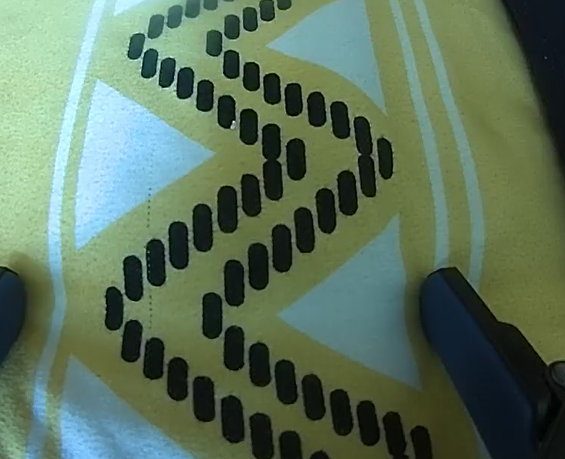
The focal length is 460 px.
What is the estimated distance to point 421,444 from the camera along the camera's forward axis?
0.083 m

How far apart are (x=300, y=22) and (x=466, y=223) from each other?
0.239 feet

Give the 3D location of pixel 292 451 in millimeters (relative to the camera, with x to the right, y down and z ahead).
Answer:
(3, 42, 81)

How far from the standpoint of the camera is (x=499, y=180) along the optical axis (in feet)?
0.352

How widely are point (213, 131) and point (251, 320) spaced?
0.150 ft

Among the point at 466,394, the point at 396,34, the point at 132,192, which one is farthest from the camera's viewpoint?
the point at 396,34

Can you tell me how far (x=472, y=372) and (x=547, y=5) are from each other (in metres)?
0.113

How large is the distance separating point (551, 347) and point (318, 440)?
0.185ft

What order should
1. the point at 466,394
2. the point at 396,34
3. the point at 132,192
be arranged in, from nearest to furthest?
1. the point at 466,394
2. the point at 132,192
3. the point at 396,34

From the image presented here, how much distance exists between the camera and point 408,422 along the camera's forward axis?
0.277ft

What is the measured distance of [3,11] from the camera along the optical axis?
12.0 cm

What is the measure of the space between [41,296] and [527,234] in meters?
0.112

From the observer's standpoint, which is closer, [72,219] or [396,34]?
[72,219]

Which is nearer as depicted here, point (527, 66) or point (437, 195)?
point (437, 195)

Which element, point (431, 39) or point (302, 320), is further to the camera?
point (431, 39)

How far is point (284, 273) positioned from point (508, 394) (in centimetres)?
5.1

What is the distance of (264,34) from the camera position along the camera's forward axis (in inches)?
4.77

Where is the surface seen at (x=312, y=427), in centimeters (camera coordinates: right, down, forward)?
(0.7, 3.8, 8.3)

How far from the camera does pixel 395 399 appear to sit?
86mm

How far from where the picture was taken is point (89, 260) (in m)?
0.092

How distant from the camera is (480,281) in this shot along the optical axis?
98mm

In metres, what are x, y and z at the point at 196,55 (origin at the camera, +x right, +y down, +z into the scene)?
(-0.023, -0.047, 0.117)

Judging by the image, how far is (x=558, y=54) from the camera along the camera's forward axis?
4.46 inches
